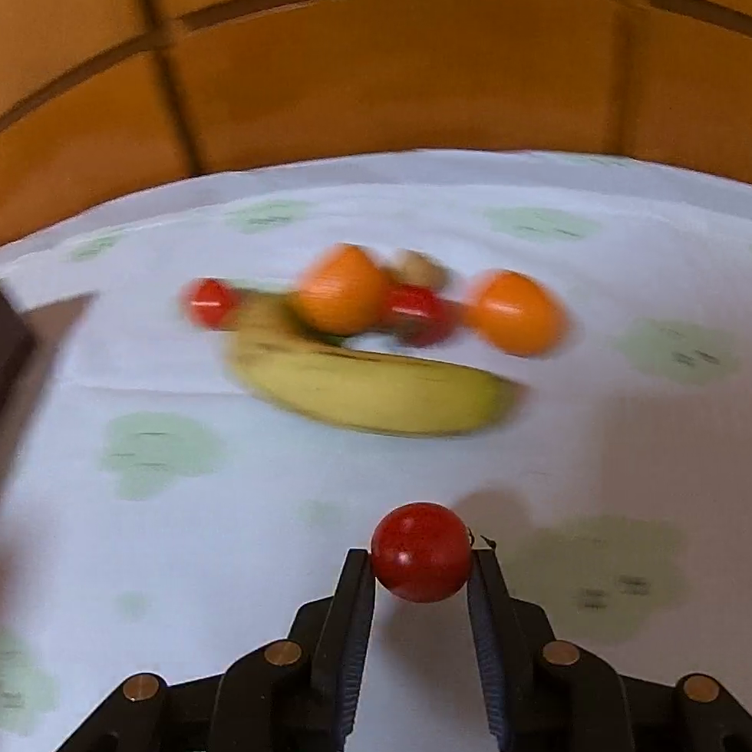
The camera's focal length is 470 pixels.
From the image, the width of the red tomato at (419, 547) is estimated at 2.5cm.
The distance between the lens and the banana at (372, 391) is 15.5cm.
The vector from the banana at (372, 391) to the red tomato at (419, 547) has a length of 6.3cm.
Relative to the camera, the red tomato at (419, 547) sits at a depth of 11.0cm.
